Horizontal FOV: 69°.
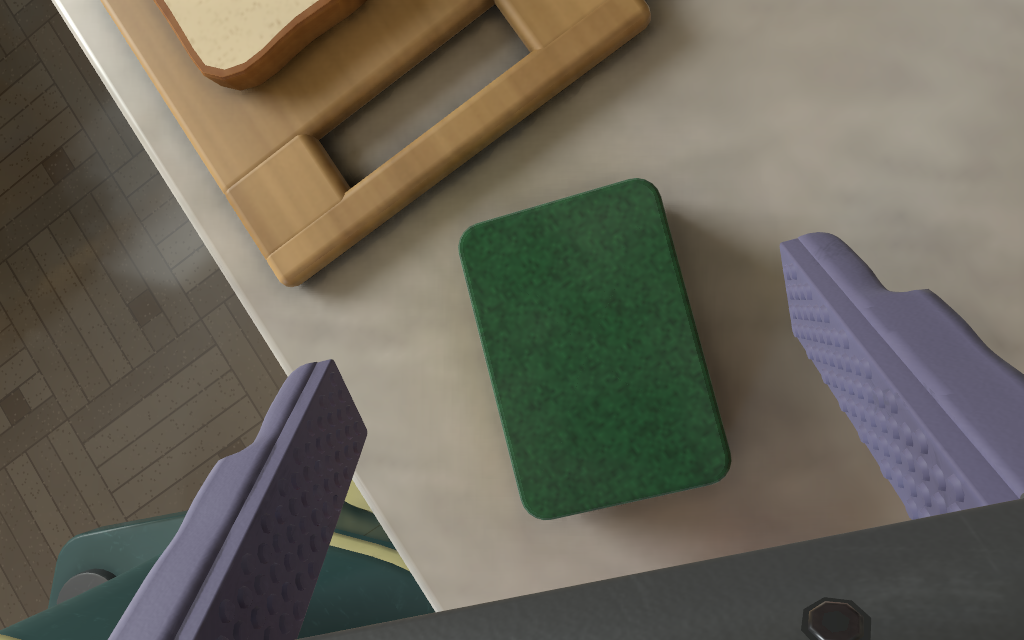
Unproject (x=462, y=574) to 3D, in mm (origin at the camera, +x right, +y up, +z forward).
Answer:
(-18, -90, 264)

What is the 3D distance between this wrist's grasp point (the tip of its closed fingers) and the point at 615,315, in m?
0.076

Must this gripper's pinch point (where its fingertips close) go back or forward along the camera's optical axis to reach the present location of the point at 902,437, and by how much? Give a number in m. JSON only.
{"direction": "back", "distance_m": 0.059}

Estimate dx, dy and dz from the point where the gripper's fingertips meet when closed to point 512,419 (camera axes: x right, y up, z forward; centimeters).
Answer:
(-0.9, -2.6, 7.8)

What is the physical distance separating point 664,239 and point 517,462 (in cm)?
8.1

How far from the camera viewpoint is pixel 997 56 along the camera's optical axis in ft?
0.781

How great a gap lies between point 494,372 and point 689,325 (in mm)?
61

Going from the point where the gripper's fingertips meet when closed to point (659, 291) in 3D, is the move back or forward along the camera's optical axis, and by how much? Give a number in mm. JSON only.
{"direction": "forward", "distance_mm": 71}

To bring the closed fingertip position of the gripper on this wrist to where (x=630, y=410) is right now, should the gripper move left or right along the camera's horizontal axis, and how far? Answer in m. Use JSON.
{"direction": "right", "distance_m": 0.026}

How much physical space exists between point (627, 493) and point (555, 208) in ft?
0.292

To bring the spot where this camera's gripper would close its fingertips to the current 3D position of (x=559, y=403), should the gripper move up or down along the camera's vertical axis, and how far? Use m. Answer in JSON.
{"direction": "down", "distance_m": 0.021}

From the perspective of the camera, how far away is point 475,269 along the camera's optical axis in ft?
0.765

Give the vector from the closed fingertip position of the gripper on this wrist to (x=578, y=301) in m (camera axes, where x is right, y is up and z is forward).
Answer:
(0.011, 0.010, 0.075)

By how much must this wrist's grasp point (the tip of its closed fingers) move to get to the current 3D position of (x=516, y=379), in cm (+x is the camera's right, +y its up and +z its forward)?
(-0.8, -1.3, 7.8)

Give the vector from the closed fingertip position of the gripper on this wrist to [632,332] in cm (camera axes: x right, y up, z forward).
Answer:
(2.7, 0.1, 7.2)

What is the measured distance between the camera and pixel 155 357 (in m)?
1.251

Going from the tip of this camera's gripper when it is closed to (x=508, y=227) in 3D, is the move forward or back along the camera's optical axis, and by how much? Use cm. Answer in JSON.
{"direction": "forward", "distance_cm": 7.9}

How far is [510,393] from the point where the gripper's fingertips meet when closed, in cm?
8.0

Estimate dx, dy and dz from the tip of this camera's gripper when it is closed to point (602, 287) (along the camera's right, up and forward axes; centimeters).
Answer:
(1.8, 1.5, 7.4)

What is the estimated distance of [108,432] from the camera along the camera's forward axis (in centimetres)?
126.3
